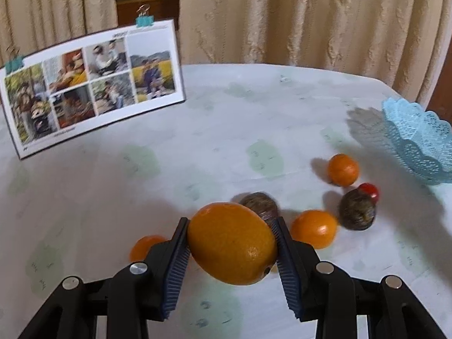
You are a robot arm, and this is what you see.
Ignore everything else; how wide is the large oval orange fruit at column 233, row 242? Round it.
About 4 cm, judging by the image.
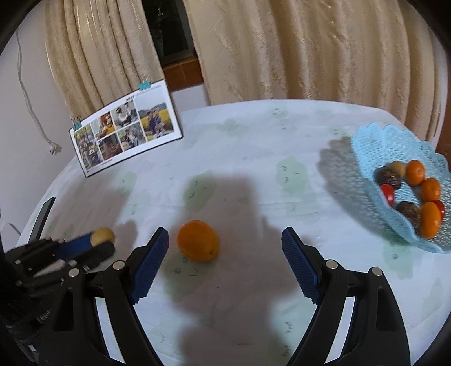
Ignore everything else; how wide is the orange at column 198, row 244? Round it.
About 4 cm, judging by the image.
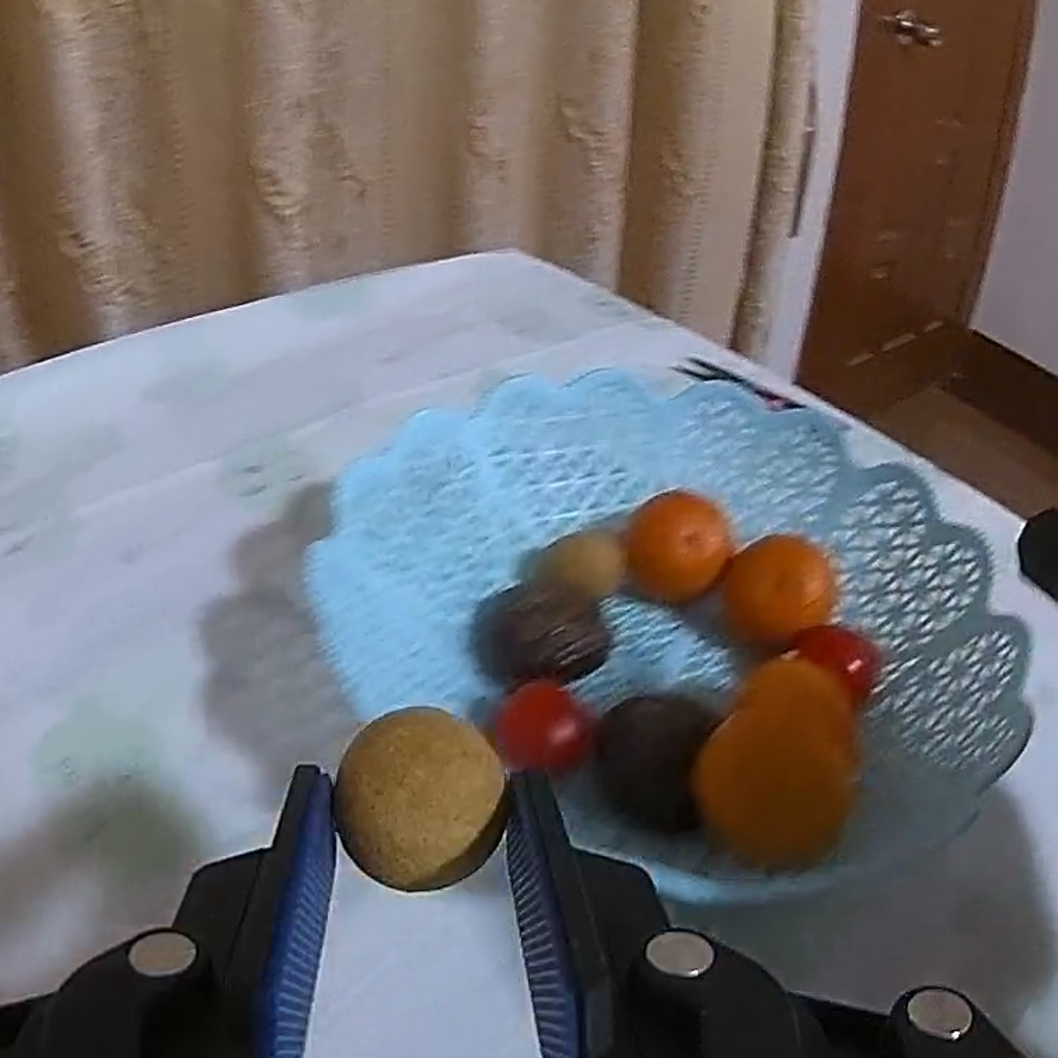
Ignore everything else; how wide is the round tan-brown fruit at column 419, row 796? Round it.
About 2 cm, judging by the image.
